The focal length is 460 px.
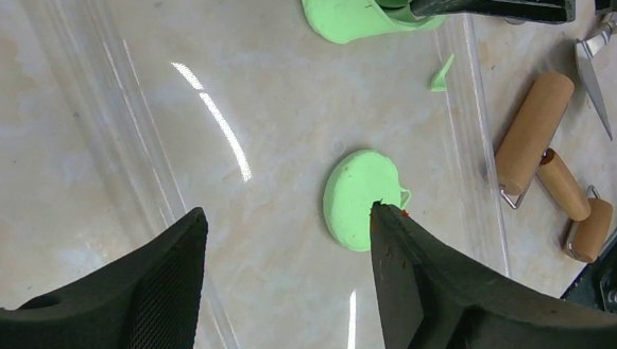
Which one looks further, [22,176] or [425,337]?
[22,176]

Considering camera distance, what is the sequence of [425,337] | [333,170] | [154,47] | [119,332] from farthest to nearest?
[333,170]
[154,47]
[425,337]
[119,332]

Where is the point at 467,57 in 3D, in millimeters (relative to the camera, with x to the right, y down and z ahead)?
(119, -88, 343)

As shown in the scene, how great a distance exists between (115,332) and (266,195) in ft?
0.644

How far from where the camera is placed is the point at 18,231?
19.4cm

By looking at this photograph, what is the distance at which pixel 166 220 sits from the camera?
0.756ft

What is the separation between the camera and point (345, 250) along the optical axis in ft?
0.990

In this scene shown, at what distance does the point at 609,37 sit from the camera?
1.434 feet

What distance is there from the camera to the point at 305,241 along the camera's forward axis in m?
0.282

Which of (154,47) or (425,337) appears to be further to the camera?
(154,47)

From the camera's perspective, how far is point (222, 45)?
234mm

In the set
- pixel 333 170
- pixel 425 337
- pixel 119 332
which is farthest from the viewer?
pixel 333 170

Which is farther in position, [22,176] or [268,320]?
[268,320]

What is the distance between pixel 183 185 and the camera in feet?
0.765

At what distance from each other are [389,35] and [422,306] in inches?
9.30

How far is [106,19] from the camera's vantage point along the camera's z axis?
0.660 feet

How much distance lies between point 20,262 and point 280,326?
148 mm

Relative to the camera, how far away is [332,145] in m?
0.283

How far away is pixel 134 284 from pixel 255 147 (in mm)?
174

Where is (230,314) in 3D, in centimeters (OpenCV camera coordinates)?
(-4.4, 7.9, 26.0)

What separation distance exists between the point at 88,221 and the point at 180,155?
0.052 m

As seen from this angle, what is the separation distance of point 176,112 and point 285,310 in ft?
0.445

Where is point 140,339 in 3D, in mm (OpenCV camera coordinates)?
(-28, 27, 76)
